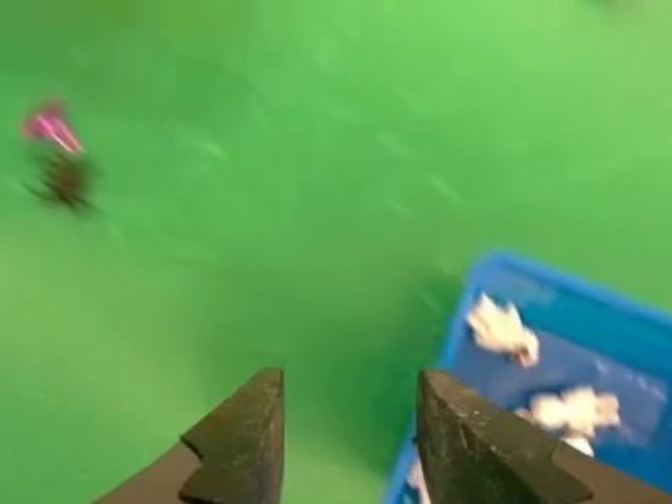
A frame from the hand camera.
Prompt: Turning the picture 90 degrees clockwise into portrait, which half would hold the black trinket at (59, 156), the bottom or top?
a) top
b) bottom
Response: a

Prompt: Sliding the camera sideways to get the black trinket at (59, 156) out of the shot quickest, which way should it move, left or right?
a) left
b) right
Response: b

